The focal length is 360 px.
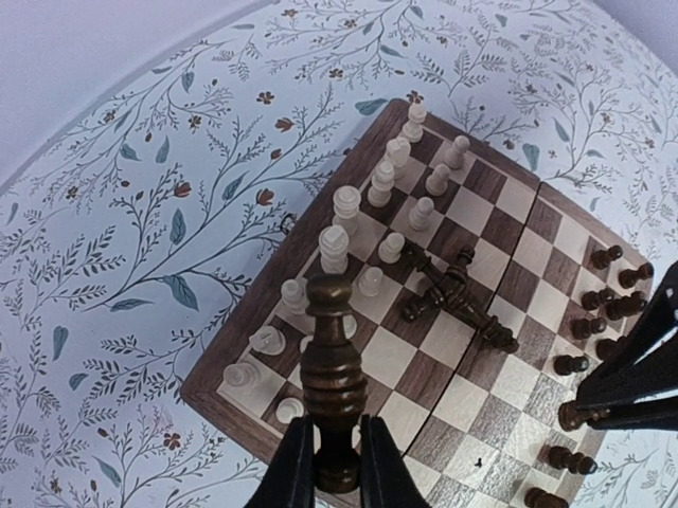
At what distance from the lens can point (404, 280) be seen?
23.6cm

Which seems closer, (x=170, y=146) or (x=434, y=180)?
(x=434, y=180)

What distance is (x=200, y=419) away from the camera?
0.744ft

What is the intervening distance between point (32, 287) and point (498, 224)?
1.341 ft

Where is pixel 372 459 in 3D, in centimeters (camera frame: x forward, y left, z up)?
(7.0, -0.8, -4.6)

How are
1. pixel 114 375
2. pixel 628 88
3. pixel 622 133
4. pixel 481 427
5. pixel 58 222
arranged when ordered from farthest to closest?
pixel 628 88
pixel 622 133
pixel 58 222
pixel 114 375
pixel 481 427

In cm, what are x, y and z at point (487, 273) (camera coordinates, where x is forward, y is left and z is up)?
(23.7, -10.6, -1.7)

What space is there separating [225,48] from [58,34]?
0.188 m

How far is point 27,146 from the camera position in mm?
307

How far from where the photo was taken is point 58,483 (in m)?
0.199

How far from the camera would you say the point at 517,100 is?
32.5 centimetres

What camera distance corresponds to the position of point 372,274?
21.8cm

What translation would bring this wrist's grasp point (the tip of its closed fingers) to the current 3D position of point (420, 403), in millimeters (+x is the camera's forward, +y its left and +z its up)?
(115, -52, -45)

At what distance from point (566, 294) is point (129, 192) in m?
0.371

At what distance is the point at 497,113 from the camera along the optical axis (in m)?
0.317

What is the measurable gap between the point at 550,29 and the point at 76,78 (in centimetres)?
60.5

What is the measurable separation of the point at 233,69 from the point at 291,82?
0.222ft

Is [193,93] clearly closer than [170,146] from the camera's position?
No

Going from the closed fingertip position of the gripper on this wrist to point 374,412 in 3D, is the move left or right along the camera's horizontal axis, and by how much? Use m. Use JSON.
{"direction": "right", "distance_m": 0.023}

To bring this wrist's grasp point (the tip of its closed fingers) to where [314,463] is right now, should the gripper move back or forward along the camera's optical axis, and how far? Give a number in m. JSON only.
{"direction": "back", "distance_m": 0.024}

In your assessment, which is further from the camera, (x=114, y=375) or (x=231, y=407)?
(x=114, y=375)

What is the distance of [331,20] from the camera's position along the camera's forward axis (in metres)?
0.360

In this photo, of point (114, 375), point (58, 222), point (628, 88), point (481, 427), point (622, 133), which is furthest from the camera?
point (628, 88)

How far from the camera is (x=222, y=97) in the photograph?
0.319m

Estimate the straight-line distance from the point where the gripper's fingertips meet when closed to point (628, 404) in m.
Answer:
0.126

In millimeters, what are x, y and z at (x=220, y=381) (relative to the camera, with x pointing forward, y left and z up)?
(214, 74, -85)

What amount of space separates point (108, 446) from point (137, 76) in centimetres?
37.2
